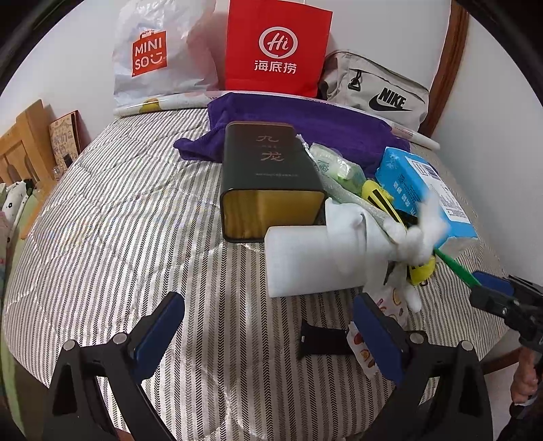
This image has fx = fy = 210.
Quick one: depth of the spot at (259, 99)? The camera sees the spot at (259, 99) at a depth of 34.9 centimeters.
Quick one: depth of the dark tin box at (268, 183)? The camera sees the dark tin box at (268, 183) at a depth of 14.2 centimeters.
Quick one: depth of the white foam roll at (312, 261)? The camera sees the white foam roll at (312, 261) at a depth of 13.8 centimeters.
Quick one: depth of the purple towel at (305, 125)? The camera sees the purple towel at (305, 125) at a depth of 35.0 centimeters.
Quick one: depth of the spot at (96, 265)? The camera sees the spot at (96, 265) at a depth of 14.9 centimeters.
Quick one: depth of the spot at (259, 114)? The camera sees the spot at (259, 114) at a depth of 34.6 centimeters.
